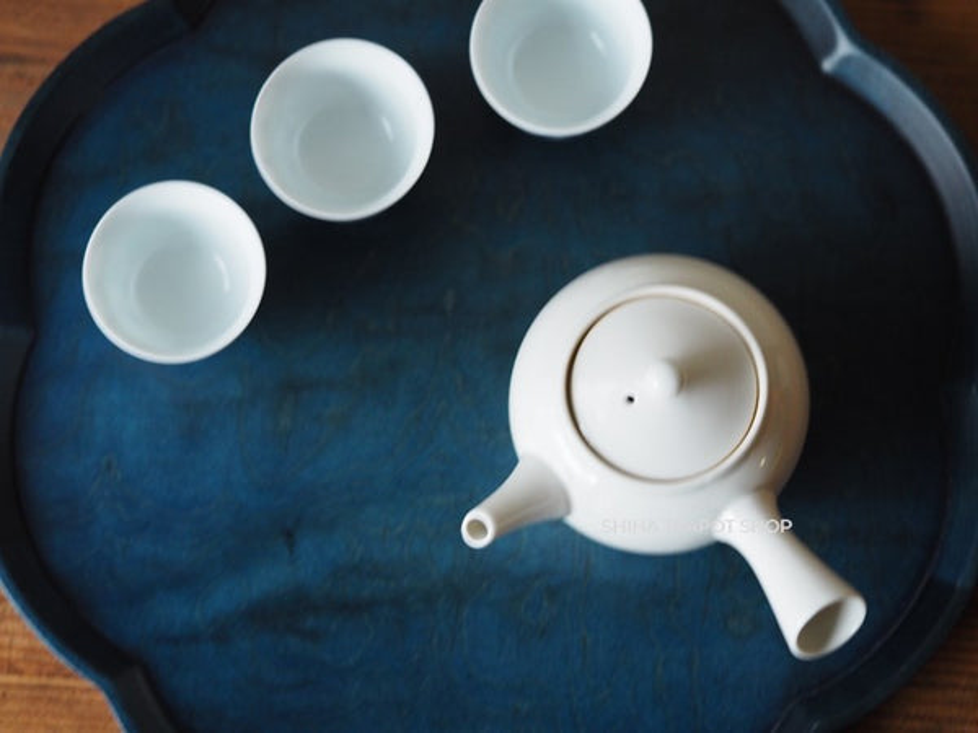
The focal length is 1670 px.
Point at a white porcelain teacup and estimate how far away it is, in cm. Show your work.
Position in the image: (173, 272)
Edges: (105, 334), (242, 209)
Apparent size = √((242 - 105)² + (334 - 209)²) = 185 px
True size ≈ 7.2 cm
Distance = focal length · true size / apparent size = 1670 · 7.2 / 185 = 65.0 cm
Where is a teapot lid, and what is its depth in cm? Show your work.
Position in the image: (665, 385)
Edges: (582, 435), (748, 334)
Apparent size = √((748 - 582)² + (435 - 334)²) = 194 px
True size ≈ 6.2 cm
Distance = focal length · true size / apparent size = 1670 · 6.2 / 194 = 53.4 cm
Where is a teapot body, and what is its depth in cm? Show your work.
Position in the image: (652, 495)
Edges: (558, 479), (776, 313)
Apparent size = √((776 - 558)² + (479 - 313)²) = 274 px
True size ≈ 9.1 cm
Distance = focal length · true size / apparent size = 1670 · 9.1 / 274 = 55.5 cm
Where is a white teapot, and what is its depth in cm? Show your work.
Position in the image: (667, 430)
Edges: (553, 300), (850, 636)
Apparent size = √((850 - 553)² + (636 - 300)²) = 448 px
True size ≈ 14.5 cm
Distance = focal length · true size / apparent size = 1670 · 14.5 / 448 = 54.1 cm
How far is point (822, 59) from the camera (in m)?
0.655
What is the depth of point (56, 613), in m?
0.618
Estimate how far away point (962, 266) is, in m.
0.639
